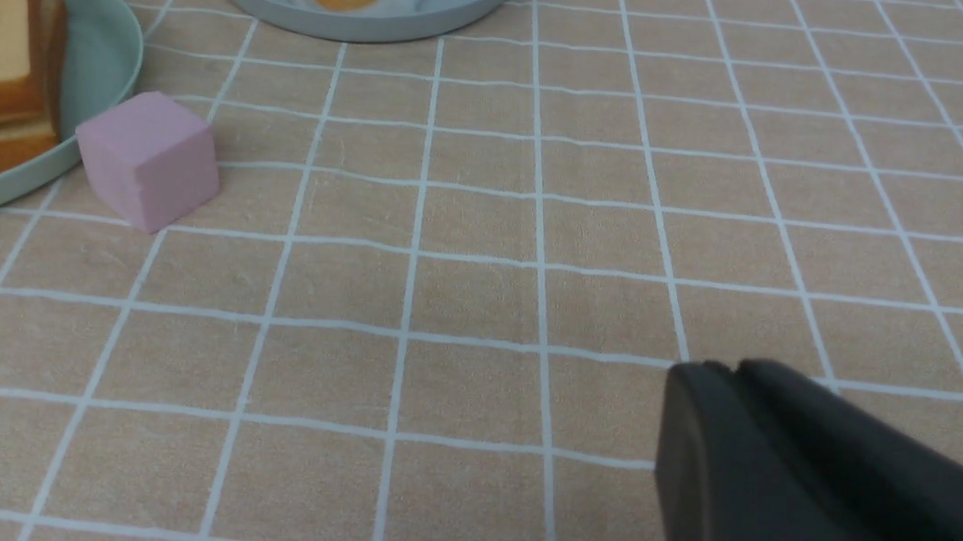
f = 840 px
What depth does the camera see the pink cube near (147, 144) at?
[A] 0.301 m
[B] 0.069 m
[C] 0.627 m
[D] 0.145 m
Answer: [A]
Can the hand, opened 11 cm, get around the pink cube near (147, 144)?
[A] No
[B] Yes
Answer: [B]
